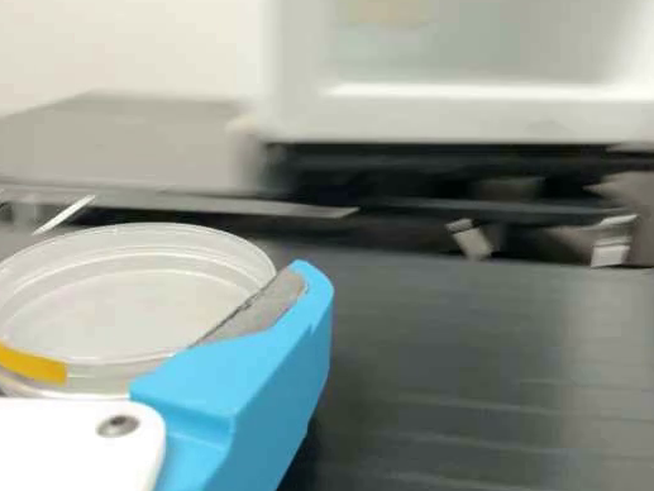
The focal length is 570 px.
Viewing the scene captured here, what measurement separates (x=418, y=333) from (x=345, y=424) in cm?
6.3

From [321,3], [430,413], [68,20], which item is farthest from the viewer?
[68,20]

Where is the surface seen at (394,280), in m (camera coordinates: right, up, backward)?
(0.032, -0.016, -0.273)

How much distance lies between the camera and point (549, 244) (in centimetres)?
44.2

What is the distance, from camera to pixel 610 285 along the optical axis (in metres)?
0.285

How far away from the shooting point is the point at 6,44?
2.806 ft

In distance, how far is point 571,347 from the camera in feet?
0.758

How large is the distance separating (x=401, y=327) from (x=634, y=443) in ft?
0.283

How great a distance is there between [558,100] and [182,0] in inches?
24.97

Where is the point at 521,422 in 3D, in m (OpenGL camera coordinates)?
(0.061, -0.056, -0.187)

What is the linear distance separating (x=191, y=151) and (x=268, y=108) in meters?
0.189

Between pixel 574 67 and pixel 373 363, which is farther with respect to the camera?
pixel 574 67

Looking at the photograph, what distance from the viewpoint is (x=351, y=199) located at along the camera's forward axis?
0.419 meters

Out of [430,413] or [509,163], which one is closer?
[430,413]

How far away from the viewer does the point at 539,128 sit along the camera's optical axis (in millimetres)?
416

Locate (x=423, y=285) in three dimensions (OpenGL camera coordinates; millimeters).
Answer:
(45, -18, -270)

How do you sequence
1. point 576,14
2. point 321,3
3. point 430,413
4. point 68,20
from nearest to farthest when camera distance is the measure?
point 430,413
point 321,3
point 576,14
point 68,20

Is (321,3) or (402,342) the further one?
(321,3)

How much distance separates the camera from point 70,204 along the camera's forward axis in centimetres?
42.2

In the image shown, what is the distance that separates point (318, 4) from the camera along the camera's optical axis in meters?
0.358

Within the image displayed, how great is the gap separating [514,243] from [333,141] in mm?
161

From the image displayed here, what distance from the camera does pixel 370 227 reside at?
0.430m

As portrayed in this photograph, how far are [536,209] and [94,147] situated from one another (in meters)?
0.403
